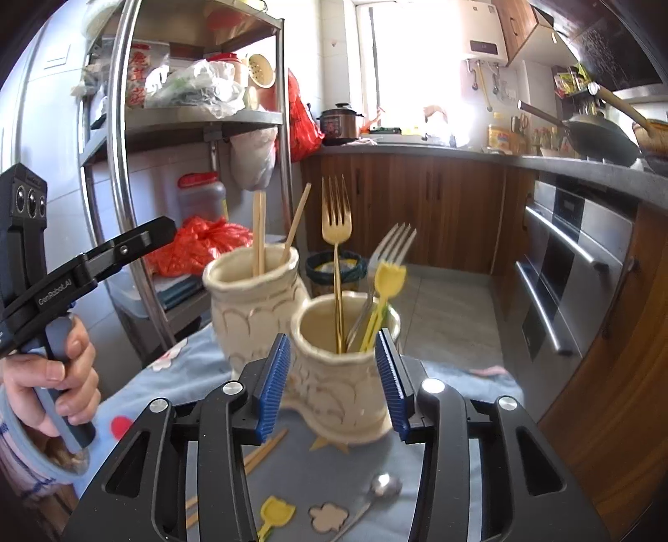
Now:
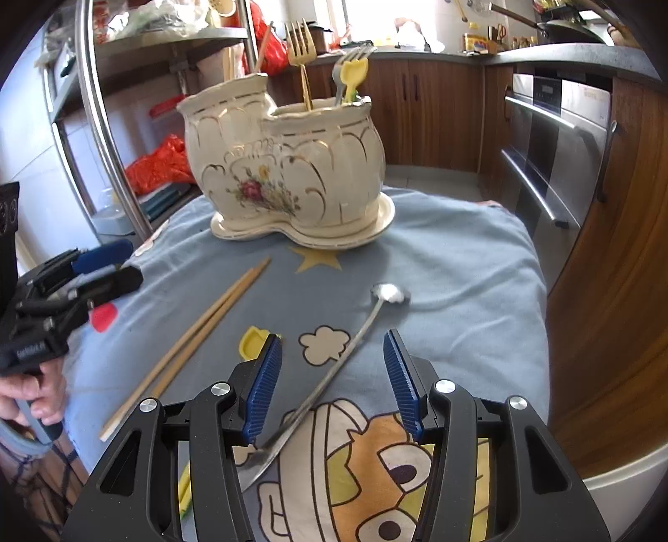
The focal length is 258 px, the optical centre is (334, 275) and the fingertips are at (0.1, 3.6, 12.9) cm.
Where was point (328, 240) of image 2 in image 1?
[341, 436]
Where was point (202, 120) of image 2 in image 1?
[230, 313]
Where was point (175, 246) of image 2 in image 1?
[194, 383]
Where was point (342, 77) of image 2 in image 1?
[376, 282]
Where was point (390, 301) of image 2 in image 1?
[384, 495]
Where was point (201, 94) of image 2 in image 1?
[230, 289]
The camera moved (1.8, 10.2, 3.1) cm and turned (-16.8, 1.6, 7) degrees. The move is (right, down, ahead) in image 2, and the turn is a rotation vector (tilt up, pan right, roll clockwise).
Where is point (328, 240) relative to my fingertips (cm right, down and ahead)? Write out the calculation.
Match in image 1: (341, 436)
Lens distortion: too large to triangulate
Depth by eye ≈ 19.1 cm
Right of the camera = (x - centre x) × depth / focal length = (328 - 334) × 19.1 / 258 = -0.4 cm
Down from the camera = (y - centre y) × depth / focal length = (240 - 275) × 19.1 / 258 = -2.6 cm
From the fingertips = (right, down, depth) - fingertips = (-0.4, -2.6, 19.1) - (0.1, 3.6, 12.9) = (-0.5, -6.2, 6.2) cm
Between the fingers? no
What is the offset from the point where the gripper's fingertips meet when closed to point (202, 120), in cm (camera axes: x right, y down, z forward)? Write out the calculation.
Match in image 1: (230, 313)
Lens distortion: too large to triangulate
Depth by eye ≈ 15.0 cm
Right of the camera ≈ -10.0 cm
Down from the camera ≈ -11.8 cm
From the fingertips = (right, down, depth) - fingertips = (-10.0, -11.8, 15.0) - (0.1, 3.6, 12.9) = (-10.1, -15.4, 2.1) cm
Between the fingers? no
